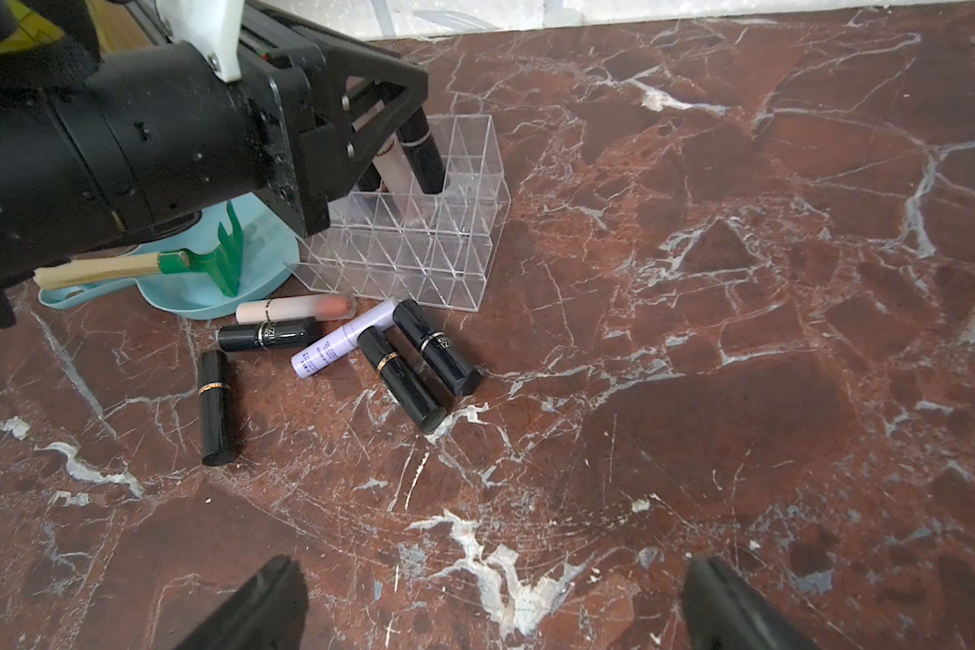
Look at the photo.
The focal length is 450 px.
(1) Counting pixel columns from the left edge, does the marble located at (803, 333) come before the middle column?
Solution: No
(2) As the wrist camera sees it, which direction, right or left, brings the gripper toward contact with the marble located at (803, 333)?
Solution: Right
